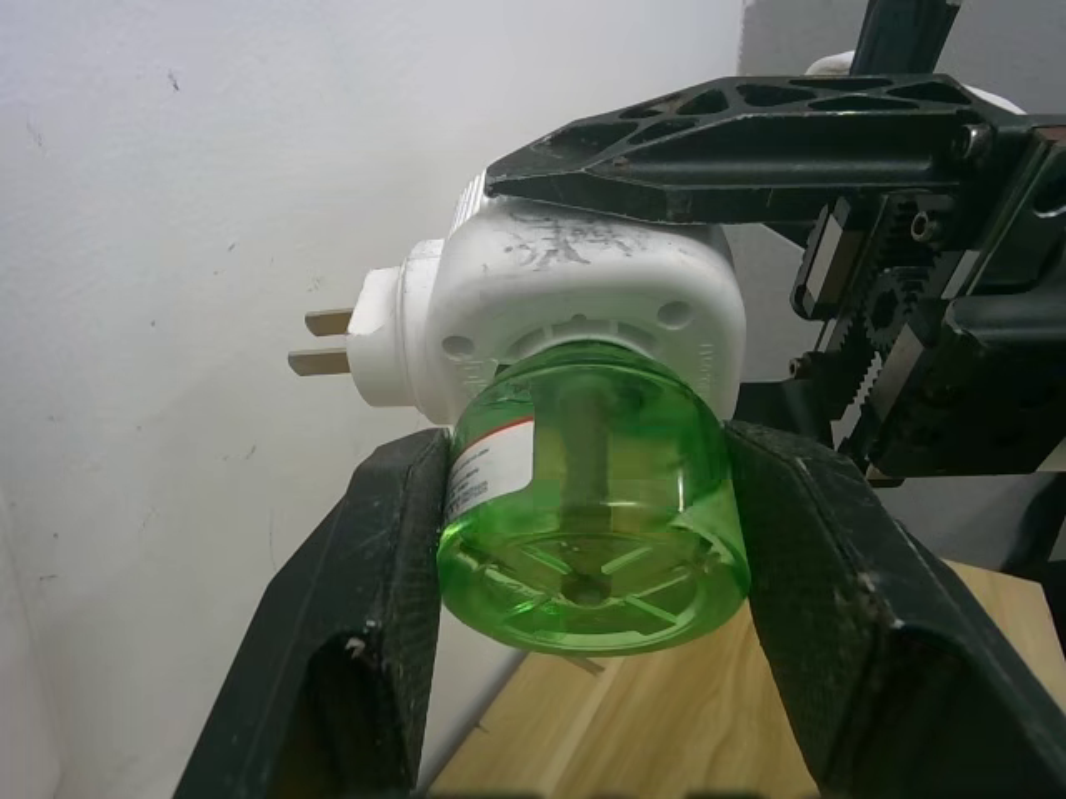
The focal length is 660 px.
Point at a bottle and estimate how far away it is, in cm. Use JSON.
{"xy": [590, 540], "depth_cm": 7.6}
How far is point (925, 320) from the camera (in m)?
0.098
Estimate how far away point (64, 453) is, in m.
0.213
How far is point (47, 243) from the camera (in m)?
0.199
